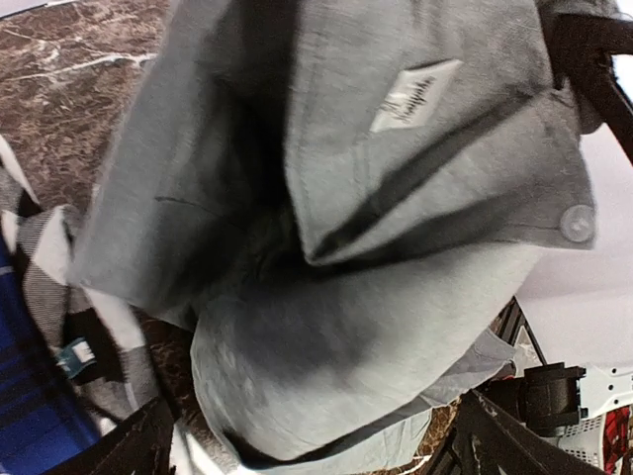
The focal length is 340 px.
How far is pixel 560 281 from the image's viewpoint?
1.489 feet

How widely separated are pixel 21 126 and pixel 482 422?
1.209ft

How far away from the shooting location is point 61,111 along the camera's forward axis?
24.2cm

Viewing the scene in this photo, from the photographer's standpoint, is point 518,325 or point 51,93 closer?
point 51,93

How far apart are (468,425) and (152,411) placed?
0.093 metres

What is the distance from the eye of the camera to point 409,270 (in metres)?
0.120

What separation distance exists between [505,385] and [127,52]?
599 mm

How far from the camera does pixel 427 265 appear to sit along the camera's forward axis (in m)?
0.117

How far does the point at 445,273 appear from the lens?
0.114m

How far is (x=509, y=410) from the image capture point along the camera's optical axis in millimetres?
327

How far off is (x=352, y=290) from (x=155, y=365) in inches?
6.88

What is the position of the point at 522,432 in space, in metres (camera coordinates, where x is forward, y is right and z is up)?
(0.062, 0.053, -0.048)

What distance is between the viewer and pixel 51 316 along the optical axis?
0.452 feet

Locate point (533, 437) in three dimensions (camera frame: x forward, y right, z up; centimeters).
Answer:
(5.9, 5.4, -4.8)

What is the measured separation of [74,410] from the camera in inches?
5.25

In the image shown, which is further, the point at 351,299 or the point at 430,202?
the point at 351,299

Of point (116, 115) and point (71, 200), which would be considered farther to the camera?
point (116, 115)

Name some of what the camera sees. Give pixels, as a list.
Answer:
- white neck label (415, 94)
- pale button (577, 223)
